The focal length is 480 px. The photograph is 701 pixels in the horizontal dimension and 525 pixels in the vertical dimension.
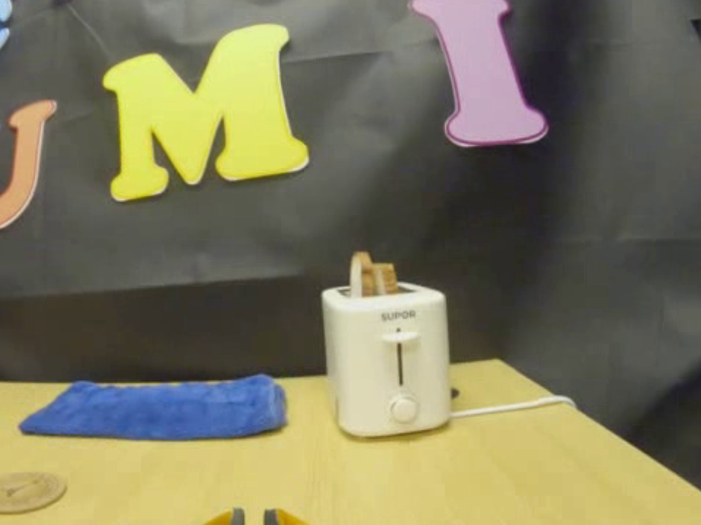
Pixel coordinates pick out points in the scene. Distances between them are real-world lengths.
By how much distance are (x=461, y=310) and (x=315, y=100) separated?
433 mm

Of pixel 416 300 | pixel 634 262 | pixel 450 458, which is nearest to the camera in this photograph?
pixel 450 458

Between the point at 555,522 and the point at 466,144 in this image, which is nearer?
the point at 555,522

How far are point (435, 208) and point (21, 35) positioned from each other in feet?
3.49

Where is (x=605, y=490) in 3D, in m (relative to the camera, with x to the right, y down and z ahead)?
(0.211, 0.189, 0.284)

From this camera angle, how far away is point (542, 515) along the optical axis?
26.9 cm

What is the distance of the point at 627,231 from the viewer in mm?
615

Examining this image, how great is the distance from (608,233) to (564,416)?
327 mm

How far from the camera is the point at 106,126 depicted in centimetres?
74.9

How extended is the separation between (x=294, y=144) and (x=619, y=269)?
1.777ft

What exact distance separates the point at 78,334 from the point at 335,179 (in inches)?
21.28

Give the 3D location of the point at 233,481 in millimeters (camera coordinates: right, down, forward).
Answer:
(-98, 221, 362)

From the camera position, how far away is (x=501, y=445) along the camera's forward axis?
407mm

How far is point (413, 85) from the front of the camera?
665mm

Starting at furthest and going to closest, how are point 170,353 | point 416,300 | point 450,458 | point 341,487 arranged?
point 170,353 > point 416,300 > point 450,458 > point 341,487

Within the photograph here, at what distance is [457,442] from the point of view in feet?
1.40

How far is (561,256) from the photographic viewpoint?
648 millimetres

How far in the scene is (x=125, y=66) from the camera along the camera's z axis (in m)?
0.75

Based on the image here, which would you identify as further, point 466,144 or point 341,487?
point 466,144

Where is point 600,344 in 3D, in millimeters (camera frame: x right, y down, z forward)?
(388, 126, 628)

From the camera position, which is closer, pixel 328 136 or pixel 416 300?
pixel 416 300

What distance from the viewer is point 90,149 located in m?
0.75

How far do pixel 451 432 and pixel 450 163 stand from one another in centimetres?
41.9
